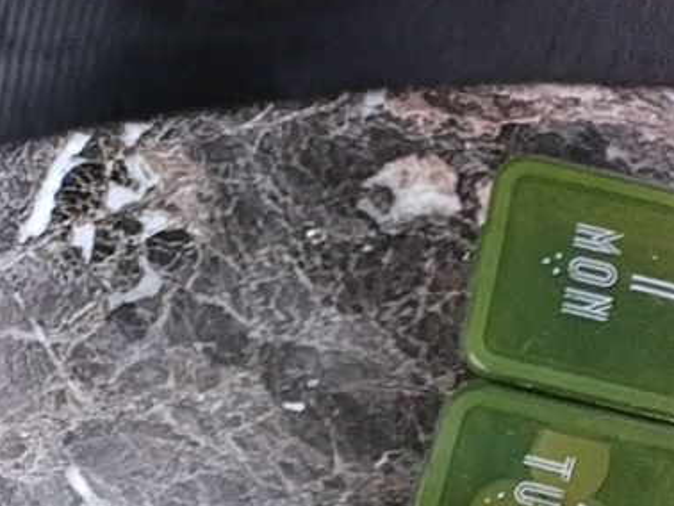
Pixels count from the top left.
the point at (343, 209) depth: 10.3 cm
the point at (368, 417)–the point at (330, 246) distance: 2.9 cm
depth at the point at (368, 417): 9.6 cm
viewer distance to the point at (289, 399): 9.9 cm
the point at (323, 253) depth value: 10.3 cm
